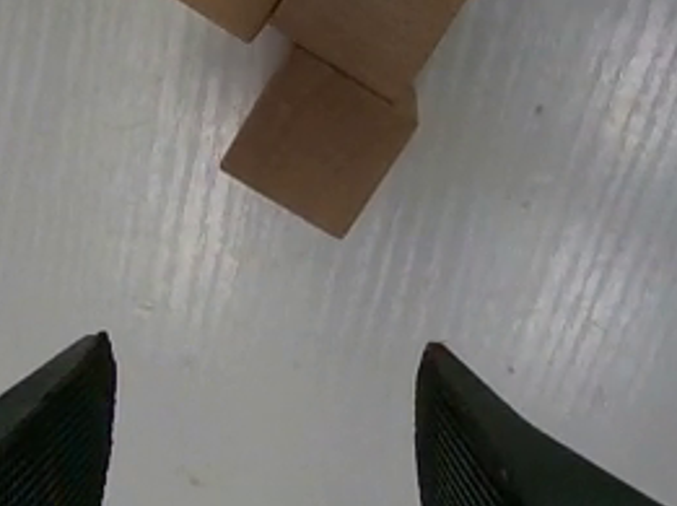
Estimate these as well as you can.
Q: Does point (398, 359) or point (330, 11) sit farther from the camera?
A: point (398, 359)
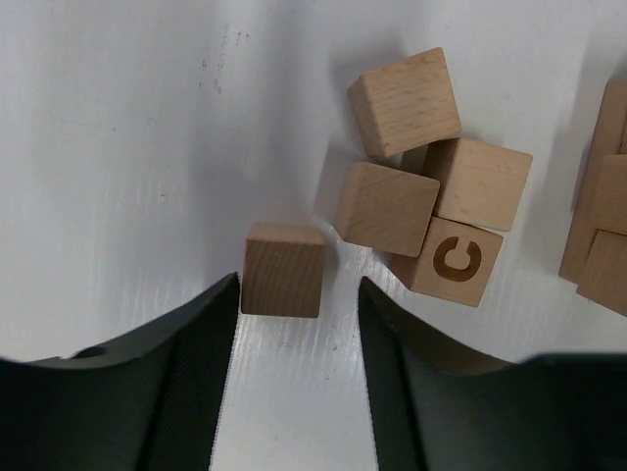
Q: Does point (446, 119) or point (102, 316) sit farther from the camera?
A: point (102, 316)
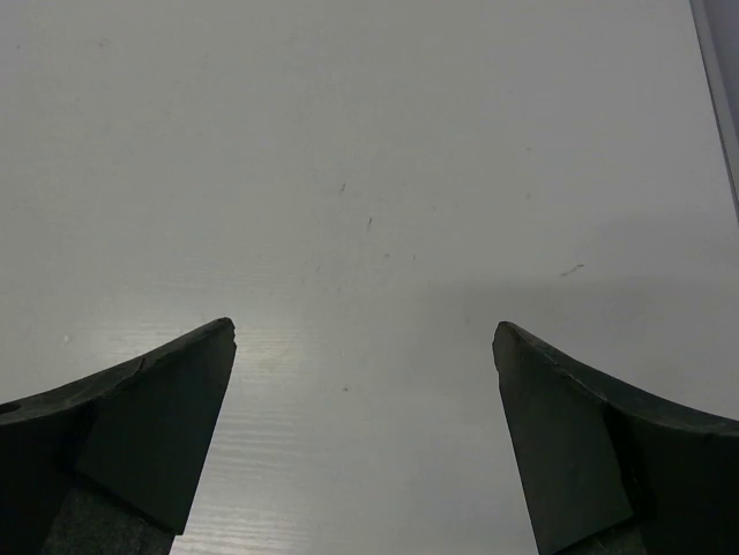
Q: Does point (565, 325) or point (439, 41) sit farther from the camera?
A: point (439, 41)
